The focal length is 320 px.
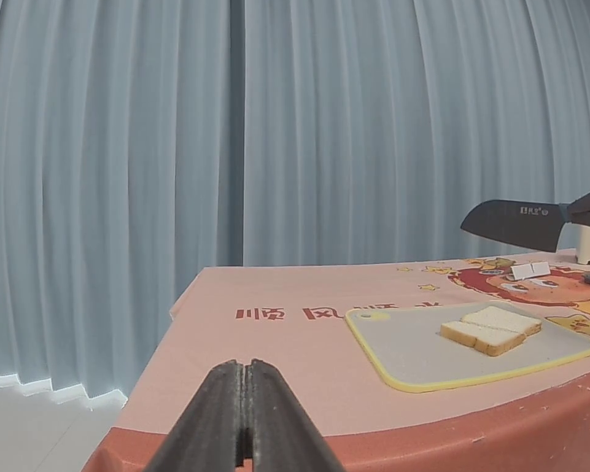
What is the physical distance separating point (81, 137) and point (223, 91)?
1.983ft

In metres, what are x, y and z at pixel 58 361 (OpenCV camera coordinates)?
(-1.034, 0.608, 1.146)

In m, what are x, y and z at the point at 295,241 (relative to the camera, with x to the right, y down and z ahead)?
(0.002, 0.022, 1.249)

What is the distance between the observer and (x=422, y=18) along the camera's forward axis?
1239 mm

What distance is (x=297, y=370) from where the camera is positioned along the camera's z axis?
0.948 feet

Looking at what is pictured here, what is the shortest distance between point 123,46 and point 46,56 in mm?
371

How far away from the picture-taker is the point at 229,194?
47.18 inches

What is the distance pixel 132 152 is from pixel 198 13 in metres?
0.648

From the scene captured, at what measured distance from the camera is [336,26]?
1.192m

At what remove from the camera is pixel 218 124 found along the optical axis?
3.668 feet

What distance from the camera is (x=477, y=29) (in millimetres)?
1288

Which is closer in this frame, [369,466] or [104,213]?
[369,466]

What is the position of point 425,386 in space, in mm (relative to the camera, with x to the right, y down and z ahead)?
(112, 127, 255)

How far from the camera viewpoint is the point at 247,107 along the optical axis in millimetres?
1120

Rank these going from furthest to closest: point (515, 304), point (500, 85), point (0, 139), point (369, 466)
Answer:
point (500, 85) > point (0, 139) > point (515, 304) > point (369, 466)

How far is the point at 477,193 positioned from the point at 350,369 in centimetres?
134.5

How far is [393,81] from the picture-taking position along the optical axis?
1.241m

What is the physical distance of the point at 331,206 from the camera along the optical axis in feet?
4.265

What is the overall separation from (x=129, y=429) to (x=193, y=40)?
131.9 centimetres

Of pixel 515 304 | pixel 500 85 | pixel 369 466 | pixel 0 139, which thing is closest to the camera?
pixel 369 466

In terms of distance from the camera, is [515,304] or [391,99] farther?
[391,99]

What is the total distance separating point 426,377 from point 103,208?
125.0cm
